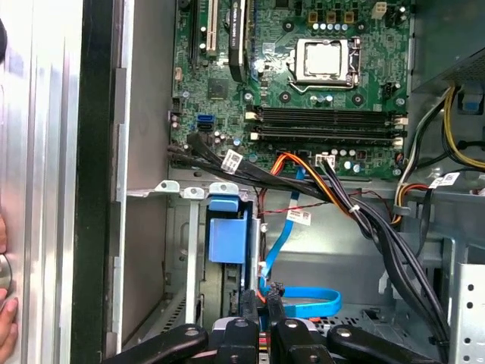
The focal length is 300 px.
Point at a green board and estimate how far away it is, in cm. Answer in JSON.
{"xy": [206, 89], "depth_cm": 31.7}
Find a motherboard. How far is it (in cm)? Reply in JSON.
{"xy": [301, 77], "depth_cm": 30.7}
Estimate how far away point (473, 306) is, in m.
0.165
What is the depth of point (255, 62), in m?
0.314
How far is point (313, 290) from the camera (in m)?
0.297
